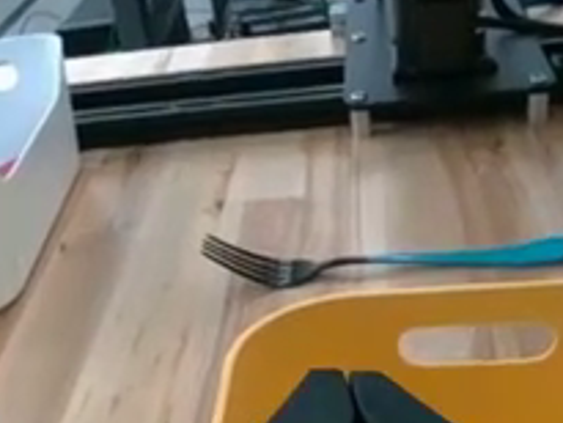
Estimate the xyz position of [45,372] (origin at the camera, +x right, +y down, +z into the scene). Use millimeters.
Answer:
(-106, 72, 394)

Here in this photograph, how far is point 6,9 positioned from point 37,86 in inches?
141.32

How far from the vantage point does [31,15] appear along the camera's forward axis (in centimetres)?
375.3

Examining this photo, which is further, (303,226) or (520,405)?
(303,226)

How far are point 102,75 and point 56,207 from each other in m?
0.21

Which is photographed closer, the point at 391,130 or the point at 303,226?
the point at 303,226

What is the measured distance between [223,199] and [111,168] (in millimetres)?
93

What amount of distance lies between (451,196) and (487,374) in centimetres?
21.0

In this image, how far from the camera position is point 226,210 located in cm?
49.7

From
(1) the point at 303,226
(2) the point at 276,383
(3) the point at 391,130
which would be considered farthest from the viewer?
(3) the point at 391,130

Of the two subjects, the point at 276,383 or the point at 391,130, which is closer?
the point at 276,383

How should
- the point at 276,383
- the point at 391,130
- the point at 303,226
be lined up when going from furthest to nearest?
the point at 391,130
the point at 303,226
the point at 276,383

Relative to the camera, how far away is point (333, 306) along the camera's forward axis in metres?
0.28

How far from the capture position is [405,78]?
56.3cm

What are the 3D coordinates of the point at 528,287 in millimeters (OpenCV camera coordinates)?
(74, 23, 268)

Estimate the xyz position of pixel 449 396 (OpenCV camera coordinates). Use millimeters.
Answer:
(54, 60, 284)

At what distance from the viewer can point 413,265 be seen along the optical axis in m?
0.43

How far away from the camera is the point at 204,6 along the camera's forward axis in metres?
2.78

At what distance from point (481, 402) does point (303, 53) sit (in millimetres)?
425

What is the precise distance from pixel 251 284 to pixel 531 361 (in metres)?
0.18

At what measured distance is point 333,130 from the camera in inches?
22.30

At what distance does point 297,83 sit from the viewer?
60.8cm

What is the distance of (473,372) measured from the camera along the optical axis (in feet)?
0.92
